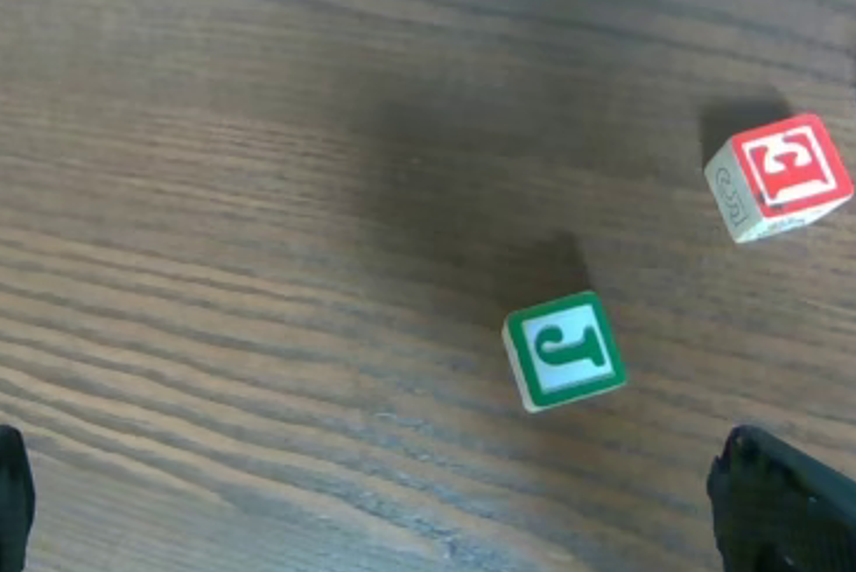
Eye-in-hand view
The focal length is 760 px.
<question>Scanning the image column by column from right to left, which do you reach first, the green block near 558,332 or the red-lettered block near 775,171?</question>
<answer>the red-lettered block</answer>
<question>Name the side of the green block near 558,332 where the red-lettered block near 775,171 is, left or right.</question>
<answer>right</answer>
